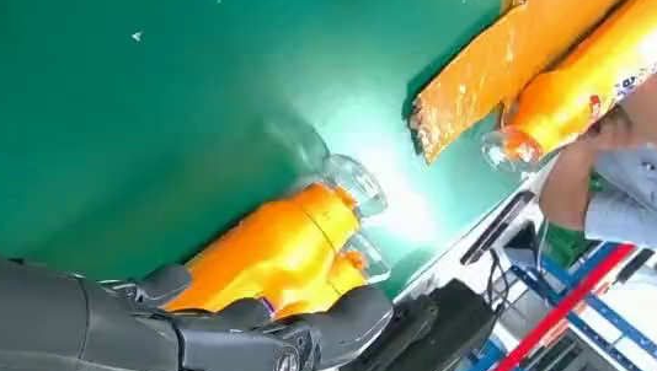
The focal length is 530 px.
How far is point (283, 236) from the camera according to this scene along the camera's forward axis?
0.36m

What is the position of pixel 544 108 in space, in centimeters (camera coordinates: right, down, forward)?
(21.0, -7.7, 55.9)

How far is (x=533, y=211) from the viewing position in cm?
110.6

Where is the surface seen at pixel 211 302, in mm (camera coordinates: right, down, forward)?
(-77, 77, 341)

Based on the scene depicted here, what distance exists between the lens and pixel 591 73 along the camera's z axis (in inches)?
22.09

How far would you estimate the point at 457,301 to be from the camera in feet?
3.12

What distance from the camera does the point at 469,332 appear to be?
3.083 feet

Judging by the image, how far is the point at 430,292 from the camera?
95.0 centimetres

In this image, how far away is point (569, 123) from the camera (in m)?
0.56

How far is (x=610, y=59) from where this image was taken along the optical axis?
567 millimetres

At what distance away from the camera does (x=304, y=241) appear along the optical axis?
0.37 metres
